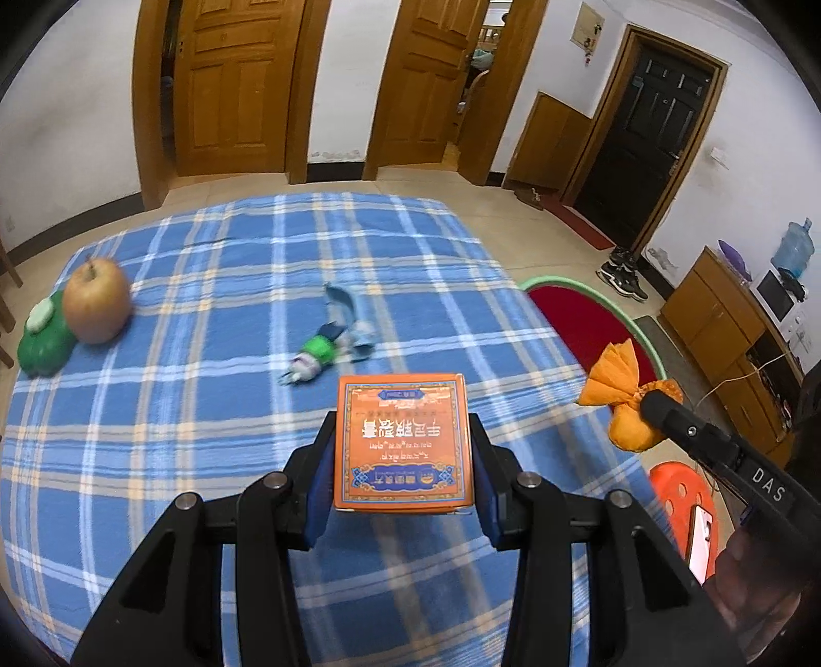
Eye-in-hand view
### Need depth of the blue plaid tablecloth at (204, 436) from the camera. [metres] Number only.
0.159

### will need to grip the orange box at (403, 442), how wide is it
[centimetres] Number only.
4.4

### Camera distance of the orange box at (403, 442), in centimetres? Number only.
9.6

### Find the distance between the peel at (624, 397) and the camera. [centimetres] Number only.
14.9

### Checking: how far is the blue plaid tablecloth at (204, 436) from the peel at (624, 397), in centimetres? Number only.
25.2

